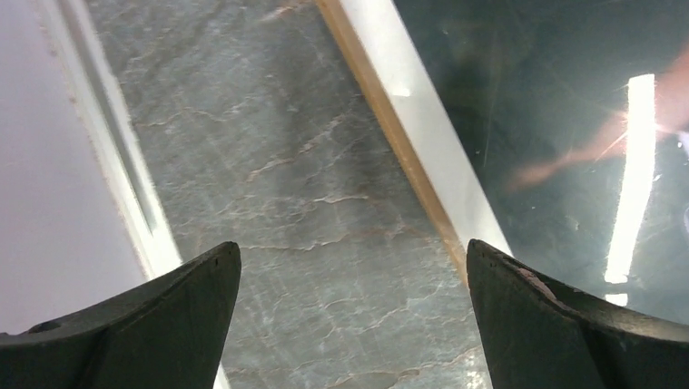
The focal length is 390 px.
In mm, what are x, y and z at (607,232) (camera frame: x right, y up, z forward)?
(101, -15, 146)

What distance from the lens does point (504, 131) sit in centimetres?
14.6

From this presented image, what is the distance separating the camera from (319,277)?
0.193m

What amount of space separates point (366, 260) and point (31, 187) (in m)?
0.196

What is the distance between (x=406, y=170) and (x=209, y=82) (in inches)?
3.74

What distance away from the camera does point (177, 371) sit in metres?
0.096

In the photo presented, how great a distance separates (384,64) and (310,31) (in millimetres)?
33

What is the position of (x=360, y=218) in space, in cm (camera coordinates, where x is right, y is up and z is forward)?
(0.7, -1.1, 17.6)

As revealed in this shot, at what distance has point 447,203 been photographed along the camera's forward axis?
162 mm

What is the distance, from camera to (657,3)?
12.0cm

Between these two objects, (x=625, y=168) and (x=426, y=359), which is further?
(x=426, y=359)

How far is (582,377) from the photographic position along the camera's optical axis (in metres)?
0.071

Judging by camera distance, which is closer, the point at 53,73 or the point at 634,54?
the point at 634,54

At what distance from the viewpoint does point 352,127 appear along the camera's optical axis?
163 mm

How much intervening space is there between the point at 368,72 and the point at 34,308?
0.727 ft

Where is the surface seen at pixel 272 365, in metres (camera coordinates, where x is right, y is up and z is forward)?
(-0.041, -0.098, 0.223)

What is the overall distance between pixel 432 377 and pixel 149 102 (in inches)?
7.59

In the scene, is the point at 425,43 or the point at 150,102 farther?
the point at 150,102

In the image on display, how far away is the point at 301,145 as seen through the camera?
0.173 m

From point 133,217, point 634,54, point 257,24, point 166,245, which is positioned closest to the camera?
point 634,54

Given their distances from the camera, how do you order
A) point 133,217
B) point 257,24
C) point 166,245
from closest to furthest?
point 257,24 < point 166,245 < point 133,217

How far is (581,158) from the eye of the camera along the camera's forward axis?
0.463 ft

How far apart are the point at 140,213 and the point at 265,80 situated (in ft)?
0.405
